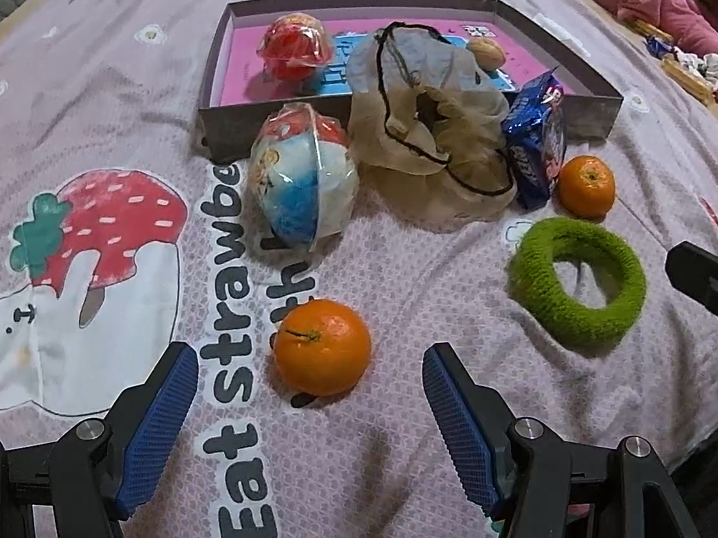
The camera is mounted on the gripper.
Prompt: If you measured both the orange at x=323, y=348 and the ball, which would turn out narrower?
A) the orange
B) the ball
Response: A

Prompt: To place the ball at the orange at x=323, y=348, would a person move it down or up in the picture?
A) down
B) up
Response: A

